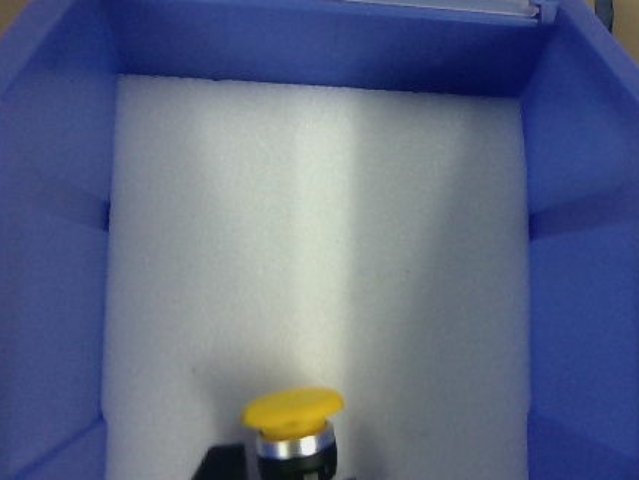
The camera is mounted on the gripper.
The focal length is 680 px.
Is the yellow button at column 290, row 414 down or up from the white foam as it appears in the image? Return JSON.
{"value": "down"}
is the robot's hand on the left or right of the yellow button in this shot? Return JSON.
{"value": "right"}
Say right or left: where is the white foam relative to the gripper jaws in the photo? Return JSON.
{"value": "left"}
